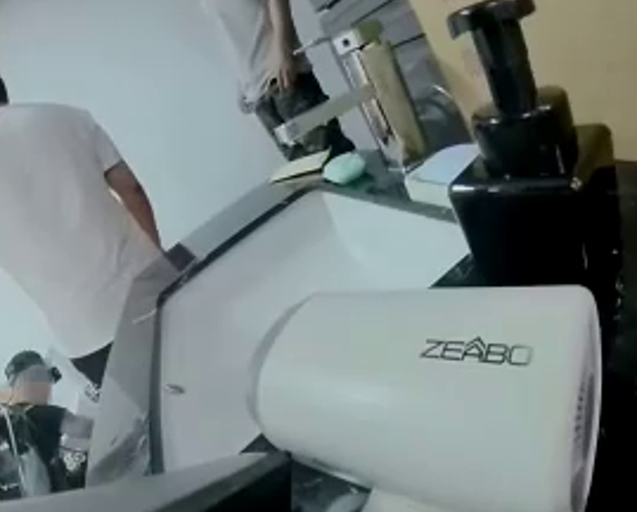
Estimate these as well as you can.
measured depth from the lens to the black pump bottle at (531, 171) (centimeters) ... 13.4
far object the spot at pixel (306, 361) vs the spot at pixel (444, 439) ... spot at pixel (306, 361)
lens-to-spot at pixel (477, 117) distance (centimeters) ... 15.1
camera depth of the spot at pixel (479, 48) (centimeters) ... 12.8
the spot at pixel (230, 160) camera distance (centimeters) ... 228.0
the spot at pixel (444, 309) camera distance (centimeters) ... 9.3
